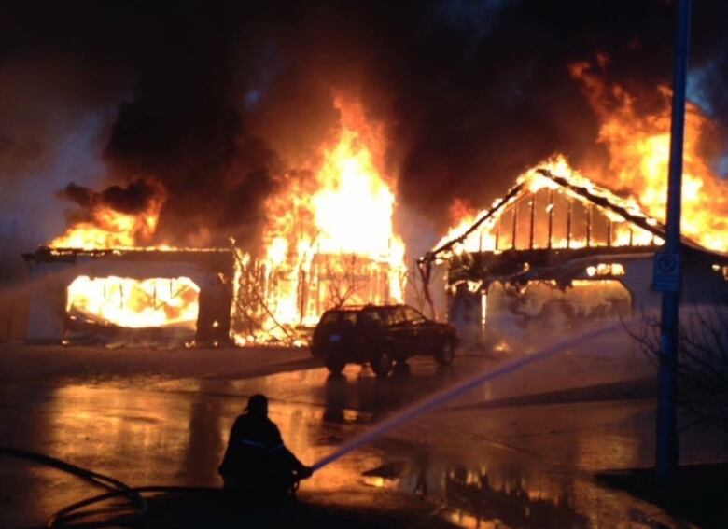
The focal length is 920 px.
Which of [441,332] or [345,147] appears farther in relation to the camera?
[345,147]

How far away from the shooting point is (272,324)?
34.0 m

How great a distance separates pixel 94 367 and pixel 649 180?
64.1 ft

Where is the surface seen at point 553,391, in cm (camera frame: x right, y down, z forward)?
(374, 251, 1822)

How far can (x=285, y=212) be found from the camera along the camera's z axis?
37688 millimetres

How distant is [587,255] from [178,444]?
58.4ft

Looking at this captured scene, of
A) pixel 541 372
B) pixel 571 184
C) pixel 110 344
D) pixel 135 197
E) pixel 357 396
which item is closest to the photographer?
pixel 357 396

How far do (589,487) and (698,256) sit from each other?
1524cm

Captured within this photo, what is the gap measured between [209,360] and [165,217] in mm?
14583

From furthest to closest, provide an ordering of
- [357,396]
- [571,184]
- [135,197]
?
[135,197] → [571,184] → [357,396]

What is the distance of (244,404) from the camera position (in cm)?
1683

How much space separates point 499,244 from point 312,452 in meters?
19.3

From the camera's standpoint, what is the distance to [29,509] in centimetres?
806

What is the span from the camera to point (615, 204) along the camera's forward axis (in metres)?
26.5

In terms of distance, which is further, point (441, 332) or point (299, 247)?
point (299, 247)

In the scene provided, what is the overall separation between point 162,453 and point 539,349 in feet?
62.0

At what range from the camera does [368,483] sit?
9805 millimetres

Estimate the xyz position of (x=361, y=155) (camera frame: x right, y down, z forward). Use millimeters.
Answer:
(-103, -4805, 40531)

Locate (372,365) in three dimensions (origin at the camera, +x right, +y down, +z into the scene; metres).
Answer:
(0.21, 2.43, 22.20)

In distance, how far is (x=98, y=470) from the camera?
10047 mm

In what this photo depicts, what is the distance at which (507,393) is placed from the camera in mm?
18438

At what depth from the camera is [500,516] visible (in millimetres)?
8547

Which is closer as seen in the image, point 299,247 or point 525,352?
point 525,352
